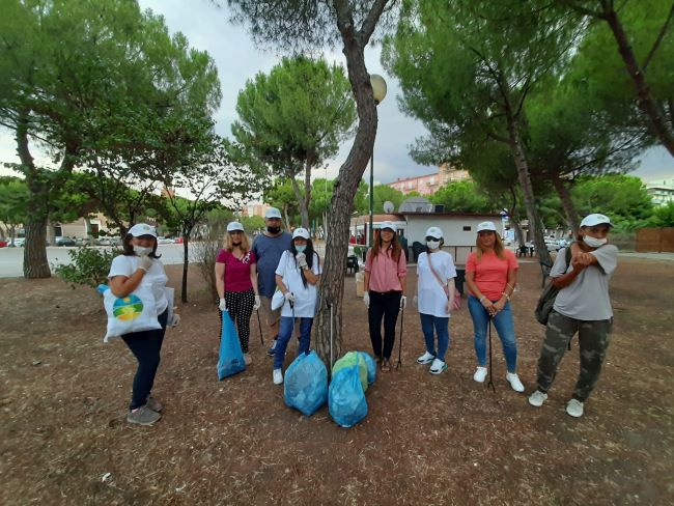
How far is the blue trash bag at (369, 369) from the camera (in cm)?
298.6
